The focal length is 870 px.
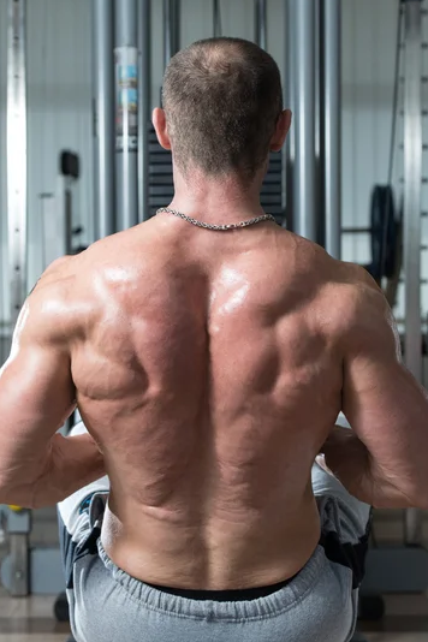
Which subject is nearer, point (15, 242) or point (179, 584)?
point (179, 584)

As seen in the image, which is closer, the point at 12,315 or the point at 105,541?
the point at 105,541

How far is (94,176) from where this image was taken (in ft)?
9.79

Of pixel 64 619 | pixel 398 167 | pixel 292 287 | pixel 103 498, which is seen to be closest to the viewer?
pixel 292 287

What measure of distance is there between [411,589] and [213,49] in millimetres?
2422

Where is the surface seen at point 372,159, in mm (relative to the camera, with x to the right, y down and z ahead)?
(1129, -1155, 6210)

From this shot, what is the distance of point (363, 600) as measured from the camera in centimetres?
285

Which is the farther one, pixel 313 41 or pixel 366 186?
pixel 366 186

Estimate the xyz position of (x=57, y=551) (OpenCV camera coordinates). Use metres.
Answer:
(-0.55, 0.81, 3.05)

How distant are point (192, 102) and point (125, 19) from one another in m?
1.94

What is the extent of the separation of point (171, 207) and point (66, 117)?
4947 millimetres

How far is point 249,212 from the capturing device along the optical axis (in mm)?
1163

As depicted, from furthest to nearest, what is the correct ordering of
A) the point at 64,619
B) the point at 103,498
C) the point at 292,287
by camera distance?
the point at 64,619 > the point at 103,498 > the point at 292,287

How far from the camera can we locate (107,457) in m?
1.22

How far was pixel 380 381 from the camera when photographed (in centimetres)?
113

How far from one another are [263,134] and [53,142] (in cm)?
491

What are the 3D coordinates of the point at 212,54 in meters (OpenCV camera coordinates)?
(0.00, -0.35, 1.14)

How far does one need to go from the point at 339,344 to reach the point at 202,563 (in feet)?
1.22

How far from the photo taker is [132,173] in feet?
9.62

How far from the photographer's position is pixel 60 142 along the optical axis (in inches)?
230

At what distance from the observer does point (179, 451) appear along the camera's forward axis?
1160 millimetres

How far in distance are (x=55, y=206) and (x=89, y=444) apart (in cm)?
189

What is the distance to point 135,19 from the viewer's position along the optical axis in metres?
2.91
